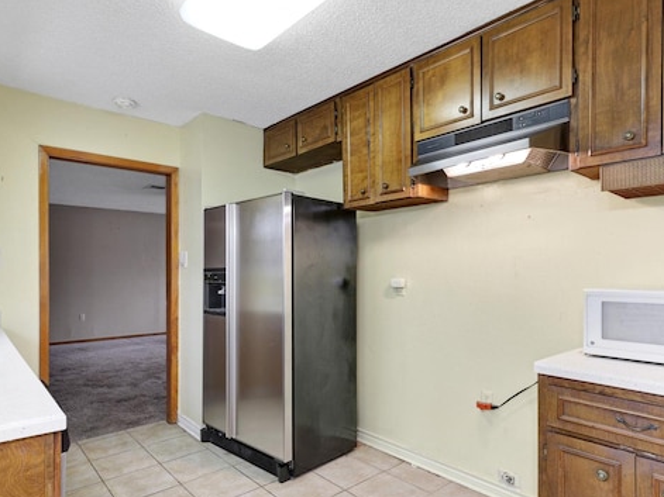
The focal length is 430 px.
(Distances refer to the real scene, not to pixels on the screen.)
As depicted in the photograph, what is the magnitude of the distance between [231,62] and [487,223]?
1.71 meters

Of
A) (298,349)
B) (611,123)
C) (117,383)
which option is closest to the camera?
(611,123)

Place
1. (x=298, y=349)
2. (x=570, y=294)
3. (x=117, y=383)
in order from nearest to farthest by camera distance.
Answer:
(x=570, y=294)
(x=298, y=349)
(x=117, y=383)

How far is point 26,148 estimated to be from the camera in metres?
2.79

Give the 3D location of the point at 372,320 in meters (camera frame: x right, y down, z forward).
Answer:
(0.28, 0.51, 3.04)

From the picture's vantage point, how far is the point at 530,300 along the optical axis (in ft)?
7.44

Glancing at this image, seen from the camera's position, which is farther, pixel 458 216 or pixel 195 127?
pixel 195 127

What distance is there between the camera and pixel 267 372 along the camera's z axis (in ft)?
8.58

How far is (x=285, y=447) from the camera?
2488 millimetres

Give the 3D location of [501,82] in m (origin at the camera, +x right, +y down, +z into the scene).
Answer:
(0.79, -0.78, 2.10)

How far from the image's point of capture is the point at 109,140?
3.15m

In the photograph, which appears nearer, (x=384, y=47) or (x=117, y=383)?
(x=384, y=47)

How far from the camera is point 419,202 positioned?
8.75 feet

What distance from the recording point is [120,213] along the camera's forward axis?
763 cm

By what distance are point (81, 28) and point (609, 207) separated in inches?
105

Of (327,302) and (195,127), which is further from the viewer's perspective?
(195,127)

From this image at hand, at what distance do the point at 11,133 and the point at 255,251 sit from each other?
1.79m

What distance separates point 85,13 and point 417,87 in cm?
169

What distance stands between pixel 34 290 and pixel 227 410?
152 centimetres

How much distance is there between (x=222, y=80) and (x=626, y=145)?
216 centimetres

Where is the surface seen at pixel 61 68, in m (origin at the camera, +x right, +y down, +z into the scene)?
(-1.59, -1.05, 2.48)

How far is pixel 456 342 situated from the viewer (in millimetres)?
2559

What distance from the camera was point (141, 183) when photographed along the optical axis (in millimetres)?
5612
